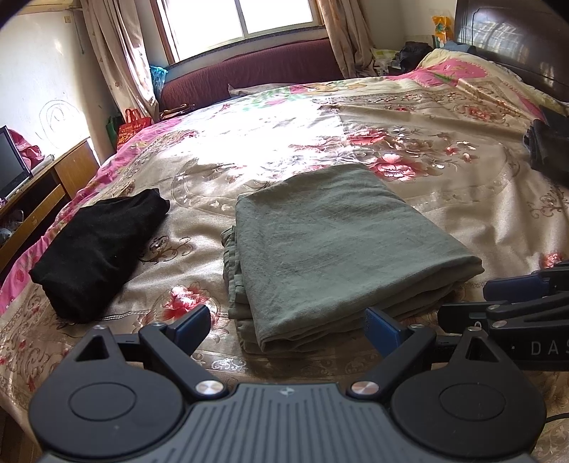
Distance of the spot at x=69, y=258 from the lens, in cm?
I'd estimate 30.8 centimeters.
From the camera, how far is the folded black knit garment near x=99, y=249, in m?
I'd say 0.323 meters.
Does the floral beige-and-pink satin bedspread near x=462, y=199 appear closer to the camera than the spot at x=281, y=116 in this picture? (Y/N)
Y
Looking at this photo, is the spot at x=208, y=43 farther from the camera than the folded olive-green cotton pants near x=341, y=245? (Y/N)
Y
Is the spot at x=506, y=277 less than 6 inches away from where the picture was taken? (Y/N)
N
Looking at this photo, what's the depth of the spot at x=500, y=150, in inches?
It's roughly 14.8 inches from the lens.
